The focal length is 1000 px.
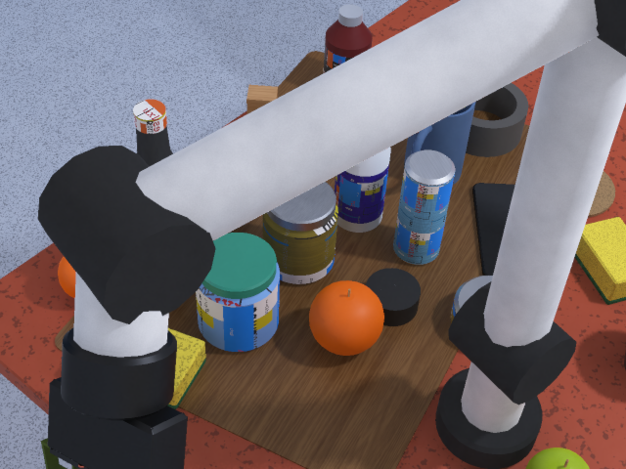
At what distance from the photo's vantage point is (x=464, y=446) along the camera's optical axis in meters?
0.94

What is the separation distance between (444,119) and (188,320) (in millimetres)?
364

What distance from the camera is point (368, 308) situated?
3.277ft

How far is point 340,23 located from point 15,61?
1661 millimetres

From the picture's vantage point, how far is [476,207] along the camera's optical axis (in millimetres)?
1182

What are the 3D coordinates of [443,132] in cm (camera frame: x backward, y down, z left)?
(-114.5, -11.7, -15.0)

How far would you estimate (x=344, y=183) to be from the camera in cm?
111.1

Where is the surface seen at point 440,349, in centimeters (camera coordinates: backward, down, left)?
(-104.9, 12.1, -13.4)

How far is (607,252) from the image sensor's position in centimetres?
110.2

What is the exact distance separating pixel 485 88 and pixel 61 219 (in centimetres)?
26.6

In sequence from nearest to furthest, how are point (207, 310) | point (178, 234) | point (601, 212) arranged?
point (178, 234), point (207, 310), point (601, 212)

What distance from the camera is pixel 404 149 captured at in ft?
4.13

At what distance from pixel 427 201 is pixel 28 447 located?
3.801ft

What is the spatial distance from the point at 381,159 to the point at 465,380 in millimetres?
259

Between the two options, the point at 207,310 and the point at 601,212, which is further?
the point at 601,212

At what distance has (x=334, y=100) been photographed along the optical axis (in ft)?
1.93

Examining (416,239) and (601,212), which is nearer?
(416,239)

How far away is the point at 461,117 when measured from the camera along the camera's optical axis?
1134 millimetres

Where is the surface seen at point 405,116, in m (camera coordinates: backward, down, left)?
(-0.591, -0.070, -0.055)

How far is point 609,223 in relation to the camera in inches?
44.61

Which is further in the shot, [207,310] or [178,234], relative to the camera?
[207,310]

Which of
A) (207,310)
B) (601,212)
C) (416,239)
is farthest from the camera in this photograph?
(601,212)

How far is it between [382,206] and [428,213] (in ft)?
0.33
